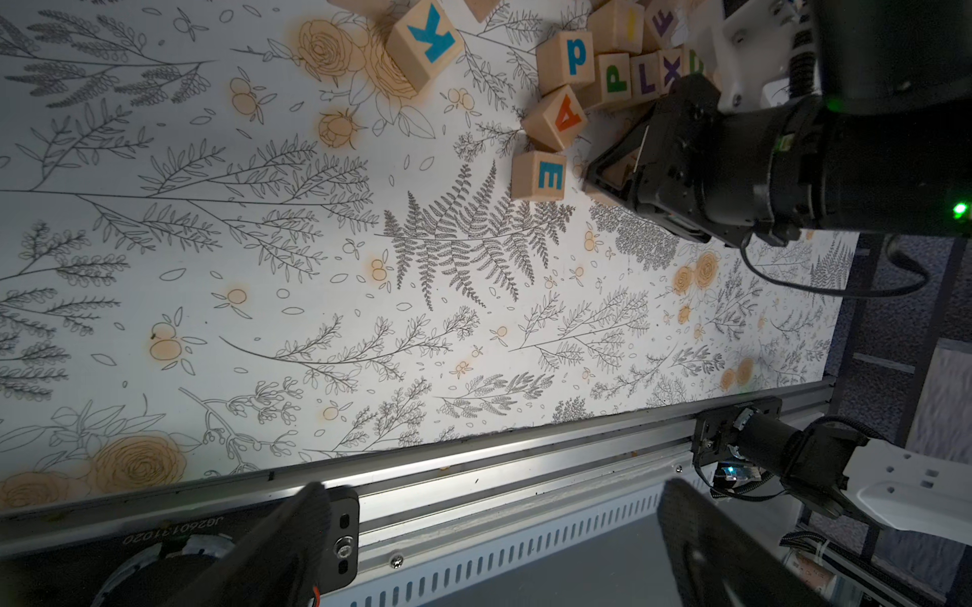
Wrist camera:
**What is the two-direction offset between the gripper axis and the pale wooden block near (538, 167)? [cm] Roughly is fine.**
right 3; up 6

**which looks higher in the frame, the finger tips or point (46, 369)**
point (46, 369)

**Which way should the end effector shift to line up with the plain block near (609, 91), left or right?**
right

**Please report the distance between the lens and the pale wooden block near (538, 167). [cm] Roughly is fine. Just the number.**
24

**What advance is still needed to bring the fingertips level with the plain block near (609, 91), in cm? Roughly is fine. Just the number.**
23

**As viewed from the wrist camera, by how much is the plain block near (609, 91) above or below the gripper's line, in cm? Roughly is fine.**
up 10

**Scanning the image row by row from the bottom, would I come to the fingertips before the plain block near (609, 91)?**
yes

